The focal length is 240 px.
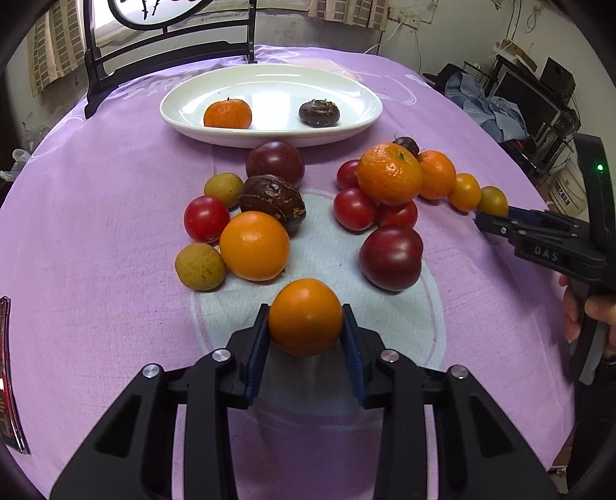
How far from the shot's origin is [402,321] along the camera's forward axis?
5.21 inches

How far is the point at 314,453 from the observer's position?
0.290 ft

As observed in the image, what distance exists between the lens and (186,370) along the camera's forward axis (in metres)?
0.075

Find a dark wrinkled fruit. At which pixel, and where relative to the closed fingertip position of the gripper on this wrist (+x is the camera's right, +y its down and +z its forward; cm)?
(319,112), offset (1.5, -17.4, 7.4)

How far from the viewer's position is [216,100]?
247 mm

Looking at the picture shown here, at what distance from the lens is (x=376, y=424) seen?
0.322 feet

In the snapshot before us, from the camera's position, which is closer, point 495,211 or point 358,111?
point 495,211

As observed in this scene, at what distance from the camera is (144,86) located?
288 millimetres

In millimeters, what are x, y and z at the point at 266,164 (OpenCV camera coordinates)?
(-25, -58, 146)

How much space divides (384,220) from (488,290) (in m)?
0.112

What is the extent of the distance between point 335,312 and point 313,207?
9.0 cm

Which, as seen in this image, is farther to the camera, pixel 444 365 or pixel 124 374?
pixel 444 365

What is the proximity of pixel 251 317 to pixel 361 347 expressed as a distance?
0.065m

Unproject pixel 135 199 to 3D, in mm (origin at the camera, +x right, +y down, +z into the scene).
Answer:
(-140, -44, 156)

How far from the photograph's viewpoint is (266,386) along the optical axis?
0.346 ft

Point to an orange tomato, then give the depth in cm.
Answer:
(305, 315), 9.8 cm

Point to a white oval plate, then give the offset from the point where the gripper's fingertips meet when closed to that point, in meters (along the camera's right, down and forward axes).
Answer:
[269, 134], offset (-0.025, -0.120, 0.024)

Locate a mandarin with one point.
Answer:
(227, 114)

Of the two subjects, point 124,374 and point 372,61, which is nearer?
point 124,374

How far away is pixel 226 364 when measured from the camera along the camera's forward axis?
7.3 centimetres

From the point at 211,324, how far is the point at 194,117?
0.230 m
